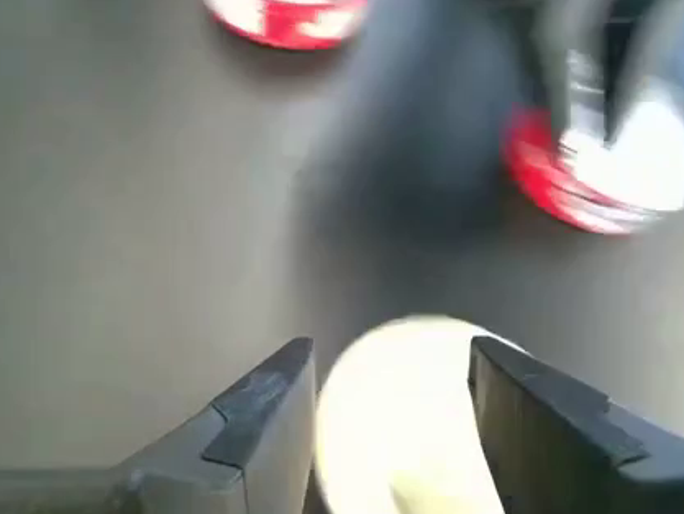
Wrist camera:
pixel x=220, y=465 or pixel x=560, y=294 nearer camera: pixel x=220, y=465
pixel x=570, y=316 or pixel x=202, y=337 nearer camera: pixel x=202, y=337
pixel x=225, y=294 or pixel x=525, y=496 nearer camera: pixel x=525, y=496
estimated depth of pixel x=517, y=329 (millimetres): 235
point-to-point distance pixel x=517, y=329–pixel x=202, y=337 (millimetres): 134
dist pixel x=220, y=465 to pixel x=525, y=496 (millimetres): 48
